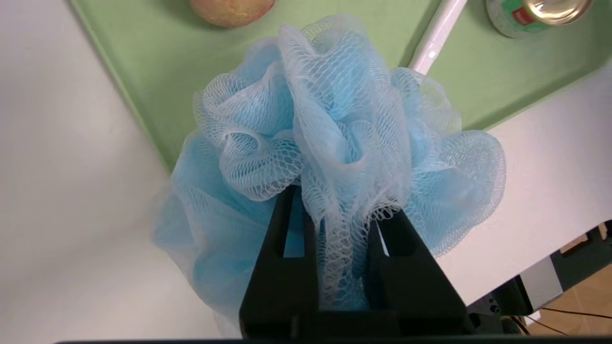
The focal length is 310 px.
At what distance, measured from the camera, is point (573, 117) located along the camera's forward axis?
0.898 ft

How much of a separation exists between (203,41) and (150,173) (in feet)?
0.320

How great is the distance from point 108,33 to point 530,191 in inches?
13.89

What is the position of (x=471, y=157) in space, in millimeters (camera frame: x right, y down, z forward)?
(63, -6, 118)

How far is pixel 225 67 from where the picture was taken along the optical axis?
8.37 inches

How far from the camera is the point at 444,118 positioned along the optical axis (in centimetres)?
13.0

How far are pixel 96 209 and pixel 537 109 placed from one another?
1.173 ft

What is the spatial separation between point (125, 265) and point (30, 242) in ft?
0.195

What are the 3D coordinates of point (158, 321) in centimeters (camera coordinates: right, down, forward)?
(-10.6, 10.6, 22.0)

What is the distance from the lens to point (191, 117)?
0.211 m

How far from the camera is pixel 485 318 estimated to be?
41.5 cm

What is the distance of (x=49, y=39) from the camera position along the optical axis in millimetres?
193

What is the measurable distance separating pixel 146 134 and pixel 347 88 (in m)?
0.154

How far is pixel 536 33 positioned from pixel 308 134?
0.247 metres

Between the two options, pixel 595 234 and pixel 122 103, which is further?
pixel 595 234

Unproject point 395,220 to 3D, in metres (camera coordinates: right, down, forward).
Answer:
(0.028, 0.015, 0.095)

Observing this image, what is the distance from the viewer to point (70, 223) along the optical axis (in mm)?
203

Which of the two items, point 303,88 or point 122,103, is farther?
point 122,103

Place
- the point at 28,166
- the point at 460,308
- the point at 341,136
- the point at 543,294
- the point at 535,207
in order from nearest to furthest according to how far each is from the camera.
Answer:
the point at 460,308
the point at 341,136
the point at 28,166
the point at 535,207
the point at 543,294

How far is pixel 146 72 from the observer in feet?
0.666

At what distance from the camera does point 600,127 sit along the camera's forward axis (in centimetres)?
28.0

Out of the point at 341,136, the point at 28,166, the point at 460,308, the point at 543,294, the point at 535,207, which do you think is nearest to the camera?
the point at 460,308

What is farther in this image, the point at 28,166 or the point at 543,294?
the point at 543,294
